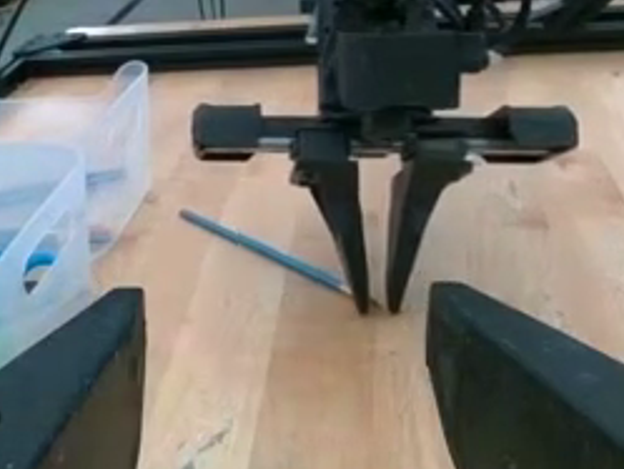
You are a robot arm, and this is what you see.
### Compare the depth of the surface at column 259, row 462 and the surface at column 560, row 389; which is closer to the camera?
surface at column 560, row 389

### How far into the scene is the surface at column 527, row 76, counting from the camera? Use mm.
678

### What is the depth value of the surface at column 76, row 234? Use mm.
412

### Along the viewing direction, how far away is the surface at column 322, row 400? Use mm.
356

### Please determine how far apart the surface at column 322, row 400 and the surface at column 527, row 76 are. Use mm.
415

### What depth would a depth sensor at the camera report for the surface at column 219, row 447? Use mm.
333

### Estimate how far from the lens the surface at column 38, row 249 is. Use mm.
396

